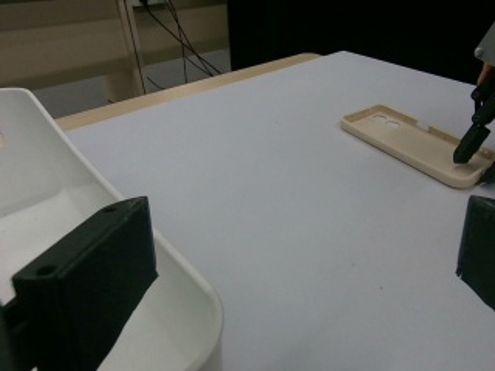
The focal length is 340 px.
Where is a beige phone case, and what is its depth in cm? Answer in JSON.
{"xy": [409, 139], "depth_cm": 39.7}
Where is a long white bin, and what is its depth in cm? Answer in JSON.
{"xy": [22, 99], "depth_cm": 25.1}
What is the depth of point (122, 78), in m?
1.73
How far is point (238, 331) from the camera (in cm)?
19.8
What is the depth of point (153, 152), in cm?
36.1
